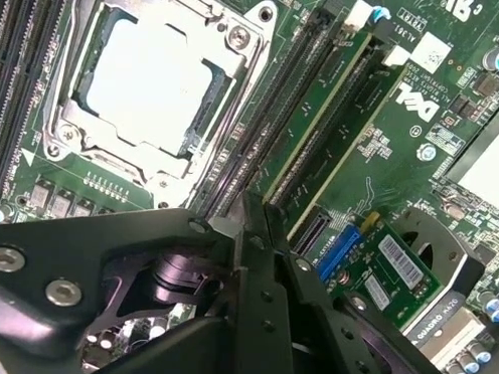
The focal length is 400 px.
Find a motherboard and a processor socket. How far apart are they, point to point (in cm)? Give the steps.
Motherboard: at (385, 120), depth ≈ 17.5 cm
Processor socket: at (155, 88), depth ≈ 16.4 cm
Difference across the image ≈ 10.0 cm
Depth difference = 17.5 - 16.4 = 1.1 cm
Total distance = √(difference across the image² + depth difference²) = √(10.0² + 1.1²) = 10.1 cm
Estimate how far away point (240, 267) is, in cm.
10.9
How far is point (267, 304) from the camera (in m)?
0.095
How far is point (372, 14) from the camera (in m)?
0.150
